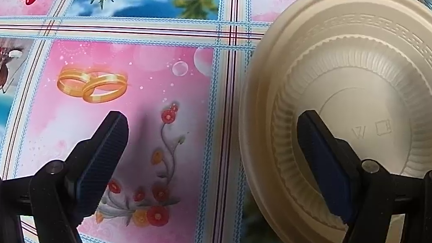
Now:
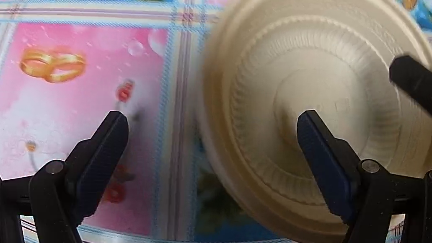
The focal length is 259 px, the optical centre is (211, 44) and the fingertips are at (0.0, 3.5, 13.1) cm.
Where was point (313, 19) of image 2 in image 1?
[357, 37]
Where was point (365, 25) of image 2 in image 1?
[406, 41]
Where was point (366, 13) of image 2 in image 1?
[407, 29]
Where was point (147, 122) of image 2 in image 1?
[193, 146]
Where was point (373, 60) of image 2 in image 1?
[413, 78]
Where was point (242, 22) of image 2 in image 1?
[288, 40]
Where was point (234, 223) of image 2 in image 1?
out of view
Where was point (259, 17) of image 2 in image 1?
[306, 35]
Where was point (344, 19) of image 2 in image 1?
[386, 36]
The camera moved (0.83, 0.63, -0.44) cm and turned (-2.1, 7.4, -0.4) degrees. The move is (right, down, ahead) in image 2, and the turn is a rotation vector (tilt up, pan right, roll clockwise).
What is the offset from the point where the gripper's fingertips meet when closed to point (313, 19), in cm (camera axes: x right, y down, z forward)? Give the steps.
In image 1: (357, 37)
Lens distortion: large, but it mostly cancels out here
Corrected for the turn = (357, 37) rotated by (2.1, -7.4, 0.4) degrees = (316, 29)
Parallax in y = 29 - 19 = 10 px
Pixels from centre = 29 - 44 = -15 px
Depth = (focal length × move down - pixels from centre × move ahead) / parallax = (259 × 0.63 - (-15) × (-0.44)) / 10 = (163.17 - 6.6) / 10 = 156.57 / 10 = 15.7 cm
Right of the camera ≈ 6.5 cm
Down from the camera ≈ -1.6 cm
From the fingertips = (right, down, depth) - fingertips = (6.5, -1.6, 15.7) - (0.0, 3.5, 13.1) = (6.5, -5.1, 2.6) cm
Between the fingers? no
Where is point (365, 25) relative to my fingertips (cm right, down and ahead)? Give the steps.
In image 1: (406, 41)
Lens distortion: too large to triangulate
Estimated depth ≈ 14.4 cm
Right of the camera ≈ 9.8 cm
Down from the camera ≈ -1.2 cm
From the fingertips = (right, down, depth) - fingertips = (9.8, -1.2, 14.4) - (0.0, 3.5, 13.1) = (9.8, -4.7, 1.3) cm
Between the fingers? no
